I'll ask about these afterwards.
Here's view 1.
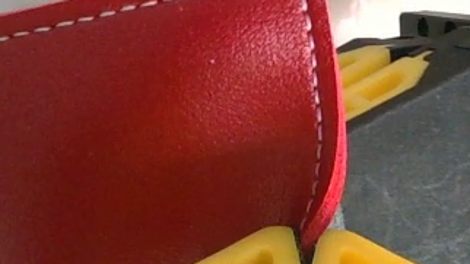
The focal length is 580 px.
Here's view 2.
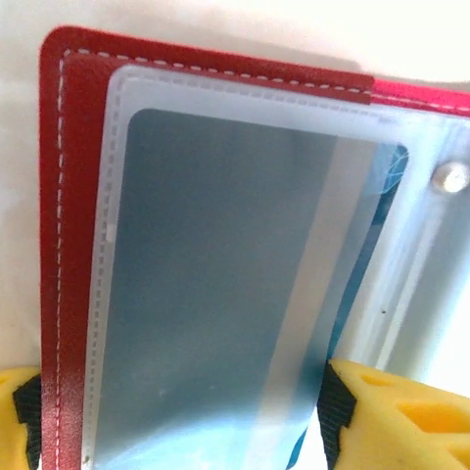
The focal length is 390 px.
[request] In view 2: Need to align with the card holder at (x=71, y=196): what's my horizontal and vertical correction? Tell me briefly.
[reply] Jog 20 mm left and 48 mm up.
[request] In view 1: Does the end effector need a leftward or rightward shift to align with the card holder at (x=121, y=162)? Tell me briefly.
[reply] Going by the photo, left.
